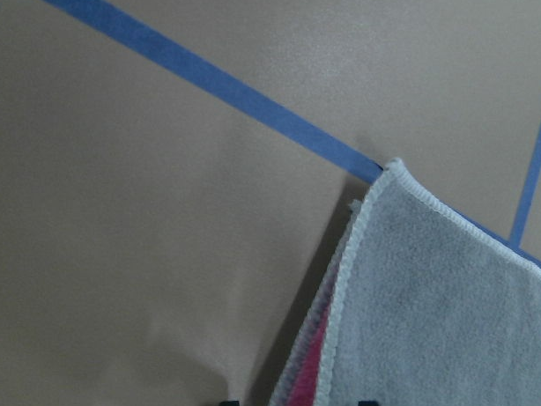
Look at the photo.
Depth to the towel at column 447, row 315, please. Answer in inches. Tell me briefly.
It's roughly 7.7 inches from the lens.
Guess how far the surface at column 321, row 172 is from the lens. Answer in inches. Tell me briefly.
Maybe 6.7 inches.
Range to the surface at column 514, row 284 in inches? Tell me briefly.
The surface at column 514, row 284 sits about 8.5 inches away.
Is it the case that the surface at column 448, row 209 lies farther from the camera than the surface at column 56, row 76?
Yes
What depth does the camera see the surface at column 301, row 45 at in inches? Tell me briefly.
That's 6.5 inches.
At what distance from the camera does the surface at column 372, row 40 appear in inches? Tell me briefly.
It's roughly 7.0 inches from the lens.
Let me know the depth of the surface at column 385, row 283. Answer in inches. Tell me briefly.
Maybe 7.1 inches.
